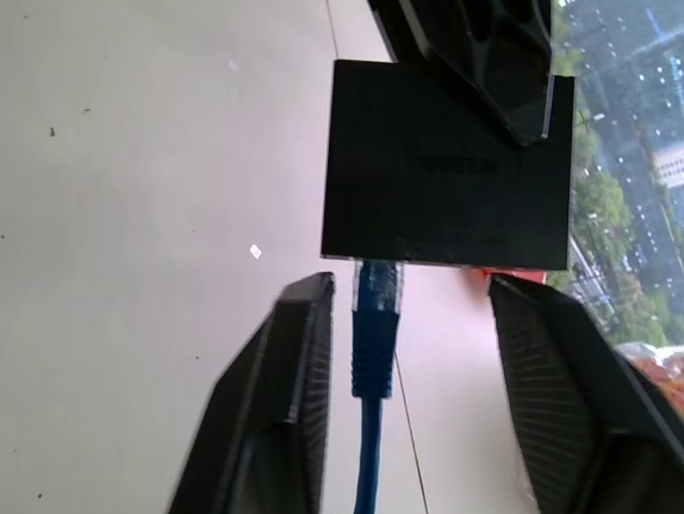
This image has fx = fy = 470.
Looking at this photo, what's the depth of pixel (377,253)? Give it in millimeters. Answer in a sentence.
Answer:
In camera coordinates, pixel (377,253) has a depth of 95mm.
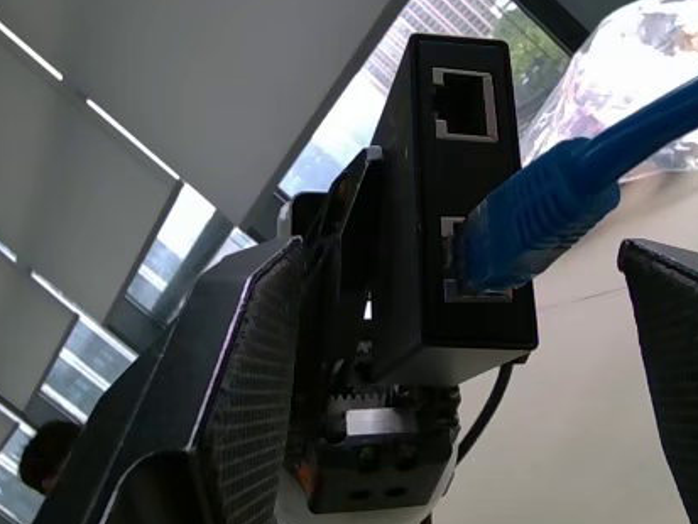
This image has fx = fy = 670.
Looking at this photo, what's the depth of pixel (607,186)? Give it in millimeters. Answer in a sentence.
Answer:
In camera coordinates, pixel (607,186) has a depth of 72mm.
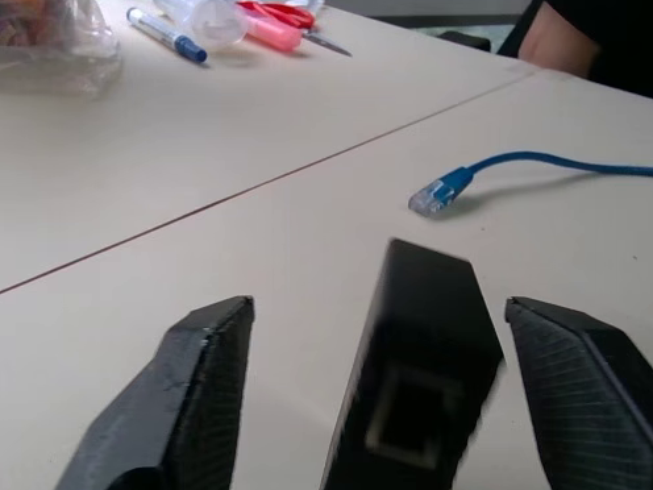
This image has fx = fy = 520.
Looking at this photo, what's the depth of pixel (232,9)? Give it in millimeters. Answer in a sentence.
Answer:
In camera coordinates, pixel (232,9) has a depth of 406mm.
